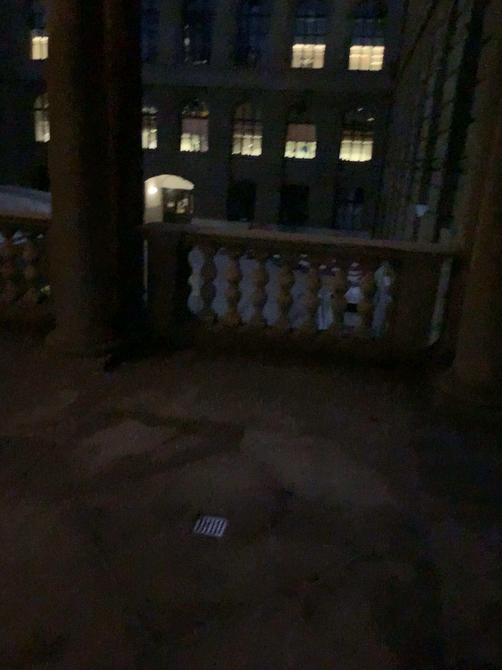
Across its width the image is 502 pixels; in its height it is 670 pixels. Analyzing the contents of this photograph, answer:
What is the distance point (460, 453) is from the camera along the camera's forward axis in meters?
3.23

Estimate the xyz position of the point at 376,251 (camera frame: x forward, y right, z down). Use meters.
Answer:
(4.32, 0.99, -0.59)

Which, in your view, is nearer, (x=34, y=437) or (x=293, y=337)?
(x=34, y=437)

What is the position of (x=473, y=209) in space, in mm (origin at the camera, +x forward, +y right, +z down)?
(4113, 1655, -876)

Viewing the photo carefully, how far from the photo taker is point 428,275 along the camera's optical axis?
428 centimetres

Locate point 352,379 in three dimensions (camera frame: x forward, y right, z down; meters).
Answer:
(4.22, 0.78, 0.39)

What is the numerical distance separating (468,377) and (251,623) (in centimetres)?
241

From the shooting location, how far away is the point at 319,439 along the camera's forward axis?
3309mm

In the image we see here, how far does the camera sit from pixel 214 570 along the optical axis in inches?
86.9

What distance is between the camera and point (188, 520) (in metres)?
2.50

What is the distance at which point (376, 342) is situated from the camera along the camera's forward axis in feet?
14.9

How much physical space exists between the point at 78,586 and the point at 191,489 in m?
0.78

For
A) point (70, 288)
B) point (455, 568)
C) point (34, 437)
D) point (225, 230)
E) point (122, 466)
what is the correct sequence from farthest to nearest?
point (225, 230), point (70, 288), point (34, 437), point (122, 466), point (455, 568)

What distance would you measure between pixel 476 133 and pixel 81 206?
2899mm

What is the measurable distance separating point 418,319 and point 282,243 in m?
1.23

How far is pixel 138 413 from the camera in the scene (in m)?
3.49

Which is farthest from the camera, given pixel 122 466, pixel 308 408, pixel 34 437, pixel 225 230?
pixel 225 230

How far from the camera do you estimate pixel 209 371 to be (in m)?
4.22

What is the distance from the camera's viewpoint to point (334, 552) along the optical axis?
2352 millimetres

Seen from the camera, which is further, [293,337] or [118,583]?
[293,337]

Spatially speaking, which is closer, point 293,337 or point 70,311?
point 70,311

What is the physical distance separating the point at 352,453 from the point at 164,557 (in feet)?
4.35

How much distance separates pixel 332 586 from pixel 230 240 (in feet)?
9.72
